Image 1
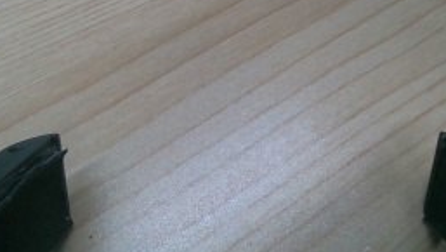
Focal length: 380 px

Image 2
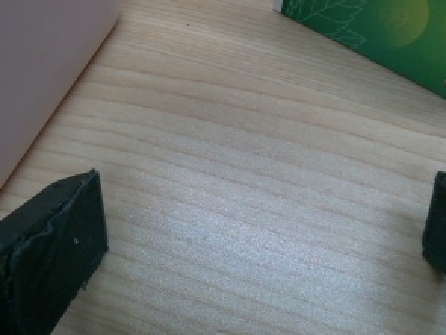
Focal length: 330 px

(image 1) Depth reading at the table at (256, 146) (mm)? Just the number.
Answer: 110
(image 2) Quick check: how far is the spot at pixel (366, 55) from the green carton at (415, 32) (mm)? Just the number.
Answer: 20
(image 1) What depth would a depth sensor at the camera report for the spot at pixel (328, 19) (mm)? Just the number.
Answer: 132
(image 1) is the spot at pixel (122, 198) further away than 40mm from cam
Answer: yes
